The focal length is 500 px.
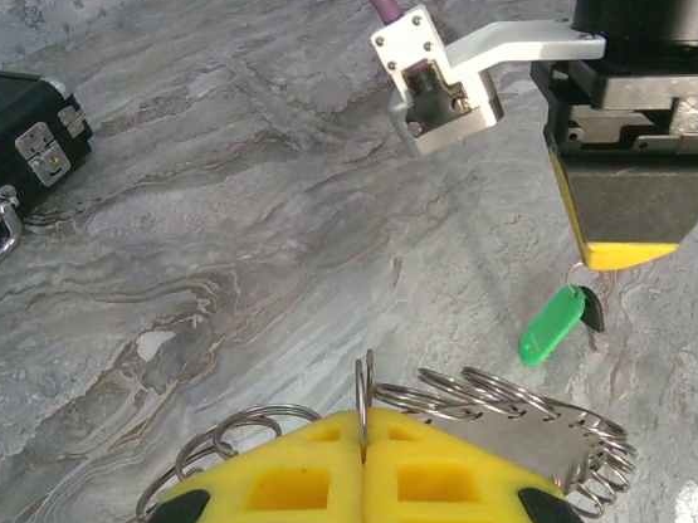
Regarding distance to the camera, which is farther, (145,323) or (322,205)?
(322,205)

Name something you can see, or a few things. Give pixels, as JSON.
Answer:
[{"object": "keyring", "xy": [498, 414]}]

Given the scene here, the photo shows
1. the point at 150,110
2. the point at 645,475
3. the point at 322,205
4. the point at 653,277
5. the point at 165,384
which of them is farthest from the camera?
the point at 150,110

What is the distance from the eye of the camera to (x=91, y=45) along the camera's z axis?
1.789 feet

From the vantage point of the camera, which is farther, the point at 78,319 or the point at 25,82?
the point at 25,82

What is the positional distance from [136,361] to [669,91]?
0.272 metres

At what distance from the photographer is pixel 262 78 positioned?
0.469 meters

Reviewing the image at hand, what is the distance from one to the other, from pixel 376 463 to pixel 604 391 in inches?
8.49

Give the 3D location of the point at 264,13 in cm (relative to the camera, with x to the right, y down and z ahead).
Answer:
(-9.8, -28.9, 56.8)

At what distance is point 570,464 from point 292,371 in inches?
6.34

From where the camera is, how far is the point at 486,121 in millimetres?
181

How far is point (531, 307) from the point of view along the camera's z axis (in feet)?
0.918

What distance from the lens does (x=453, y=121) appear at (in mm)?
182

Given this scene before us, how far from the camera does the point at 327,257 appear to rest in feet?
1.035

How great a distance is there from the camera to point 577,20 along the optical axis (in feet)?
0.563

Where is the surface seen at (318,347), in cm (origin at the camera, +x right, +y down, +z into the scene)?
(-1.7, 4.7, 27.3)

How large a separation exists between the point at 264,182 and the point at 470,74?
222 mm

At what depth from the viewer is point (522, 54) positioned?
16.7 cm
